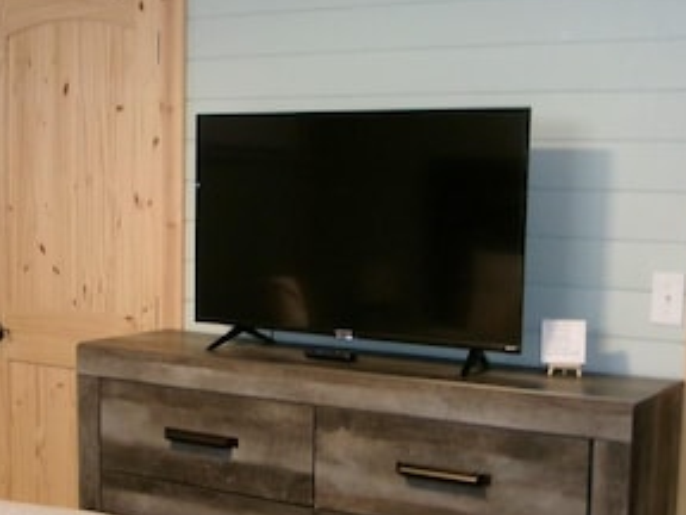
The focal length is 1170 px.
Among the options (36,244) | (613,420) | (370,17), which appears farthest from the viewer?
(36,244)

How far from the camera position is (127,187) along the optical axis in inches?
151

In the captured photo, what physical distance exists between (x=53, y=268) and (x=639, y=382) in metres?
2.11

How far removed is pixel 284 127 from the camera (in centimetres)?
316

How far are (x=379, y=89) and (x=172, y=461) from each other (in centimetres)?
118

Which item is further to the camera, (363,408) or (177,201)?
(177,201)

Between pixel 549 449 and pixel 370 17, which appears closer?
pixel 549 449

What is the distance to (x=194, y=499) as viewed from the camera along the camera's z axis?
3068 millimetres

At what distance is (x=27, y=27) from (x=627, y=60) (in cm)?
211

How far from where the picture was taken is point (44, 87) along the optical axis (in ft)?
13.2

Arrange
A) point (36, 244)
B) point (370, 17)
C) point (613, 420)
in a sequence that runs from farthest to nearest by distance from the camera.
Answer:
point (36, 244) > point (370, 17) > point (613, 420)

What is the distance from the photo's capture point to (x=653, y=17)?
293cm

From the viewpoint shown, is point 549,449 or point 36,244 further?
point 36,244

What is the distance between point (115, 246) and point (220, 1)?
2.86 ft

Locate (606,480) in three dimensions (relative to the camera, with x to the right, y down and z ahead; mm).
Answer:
(573, 485, 2507)

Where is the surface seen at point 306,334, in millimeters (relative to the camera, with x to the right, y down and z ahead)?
(-103, 218, 3261)

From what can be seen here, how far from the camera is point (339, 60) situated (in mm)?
3385

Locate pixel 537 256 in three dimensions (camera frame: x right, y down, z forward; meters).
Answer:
(0.51, 0.00, 3.08)

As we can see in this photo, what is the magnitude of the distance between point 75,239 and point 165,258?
0.43 metres

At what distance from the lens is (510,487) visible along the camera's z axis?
8.60 ft

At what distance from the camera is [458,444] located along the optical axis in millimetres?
2685

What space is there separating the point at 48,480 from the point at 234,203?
1.42 m

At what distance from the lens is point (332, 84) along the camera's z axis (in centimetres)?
339
